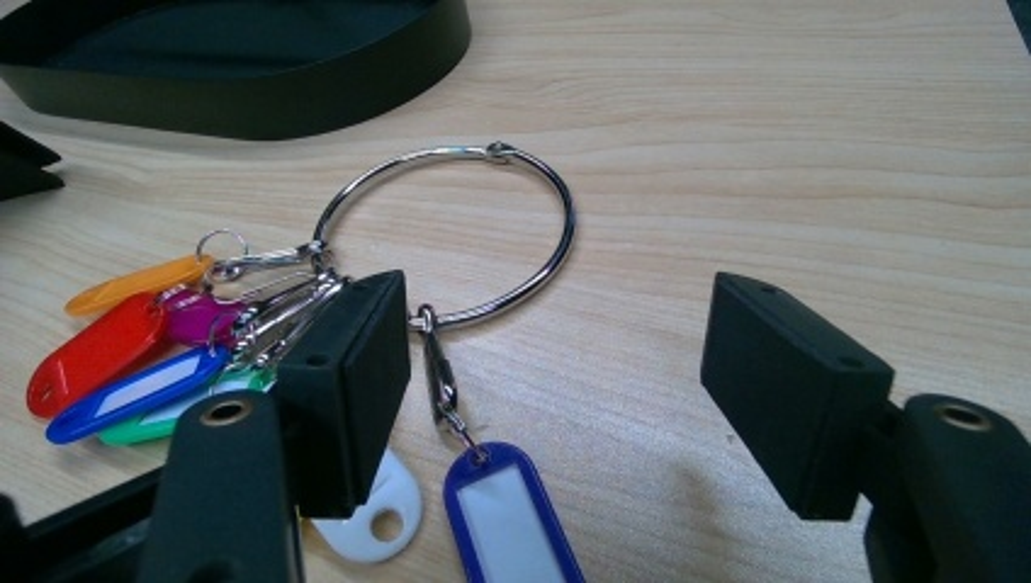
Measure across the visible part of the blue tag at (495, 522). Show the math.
Physical size ≈ 2.0 cm
Opposite edges: (456, 535), (549, 506)
Apparent size = √((549 − 456)² + (535 − 506)²) = 97 px
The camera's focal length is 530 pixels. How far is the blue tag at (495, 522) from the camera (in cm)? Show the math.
Depth = focal length × physical size / apparent size = 530 × 2.0 / 97 = 10.9 cm
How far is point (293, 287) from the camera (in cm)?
15.3
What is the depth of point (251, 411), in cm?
6.5
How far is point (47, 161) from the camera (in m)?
0.241
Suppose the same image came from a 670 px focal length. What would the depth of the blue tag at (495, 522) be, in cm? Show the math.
Depth = focal length × physical size / apparent size = 670 × 2.0 / 97 = 13.8 cm
